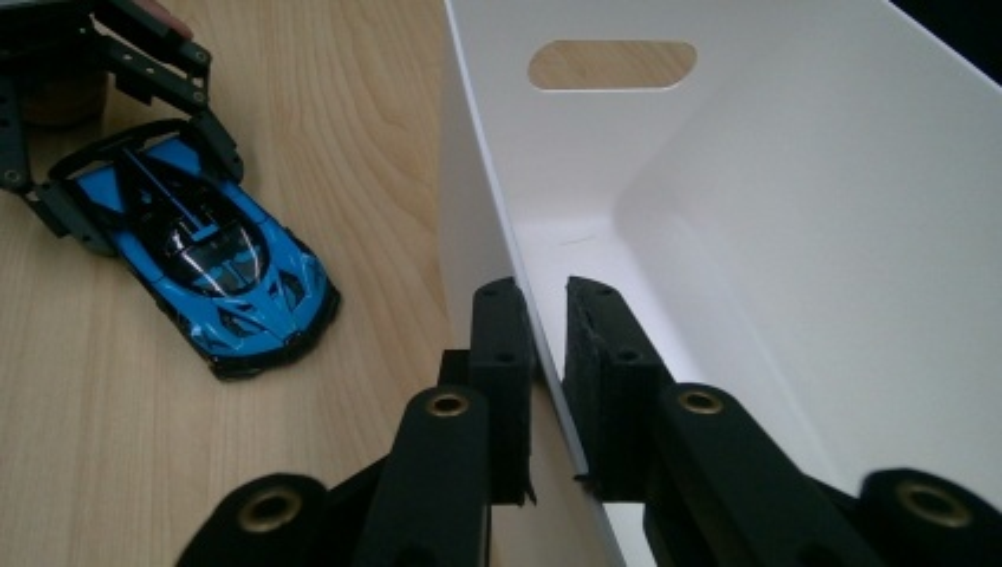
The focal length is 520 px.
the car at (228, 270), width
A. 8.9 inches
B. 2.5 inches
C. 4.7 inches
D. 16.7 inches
B
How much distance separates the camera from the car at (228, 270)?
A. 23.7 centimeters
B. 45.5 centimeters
A
